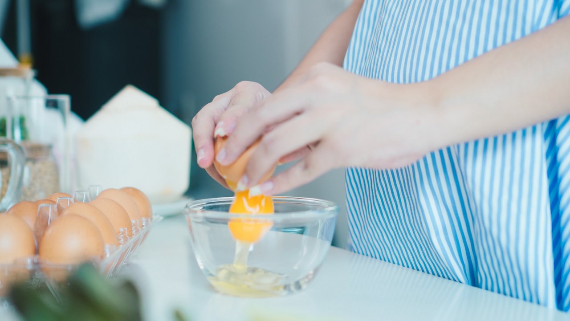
Given the brown egg at (x=71, y=241) and the point at (x=429, y=196), return the one closer to the camera. In the depth comparison of the brown egg at (x=71, y=241) and the point at (x=429, y=196), the closer one is the brown egg at (x=71, y=241).
Quick one: depth of the clear glass bowl (cm)? From the lens, the clear glass bowl is about 56.2 centimeters away.
Is the gap between the camera and the point at (x=425, y=9) smaller than 32 centimeters? No.
Can you estimate how far the brown egg at (x=71, y=241) is from the clear glass bowl at (x=267, y=253) (cm)? The estimated distance from the brown egg at (x=71, y=241) to the clear glass bowl at (x=267, y=253) is 14.2 centimeters.
How far away from the viewer does the point at (x=410, y=259) sit (cm)? The estimated depth of the point at (x=410, y=259) from the camera is 72.6 centimeters.
What's the camera depth reading for the point at (x=432, y=42) (cm)? The point at (x=432, y=42) lies at roughly 67.6 centimeters from the camera.
